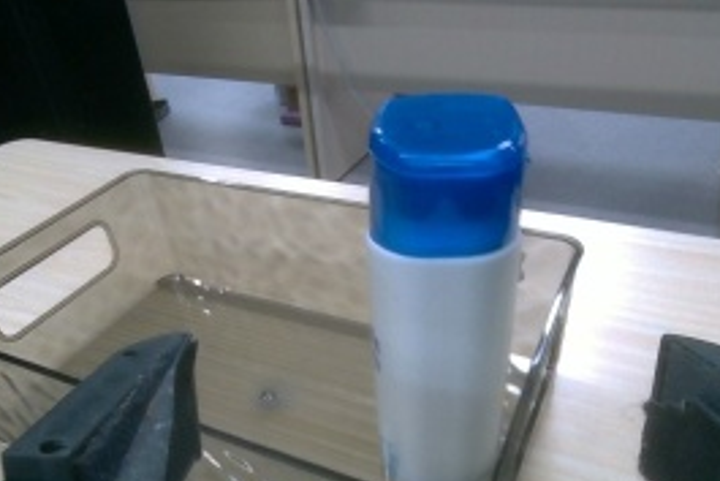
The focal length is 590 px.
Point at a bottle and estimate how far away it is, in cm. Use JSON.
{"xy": [449, 139], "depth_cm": 11.5}
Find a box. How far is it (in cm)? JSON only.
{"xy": [229, 262], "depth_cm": 36.6}
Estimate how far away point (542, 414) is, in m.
0.28
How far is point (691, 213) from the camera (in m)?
1.56
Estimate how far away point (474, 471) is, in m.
0.16
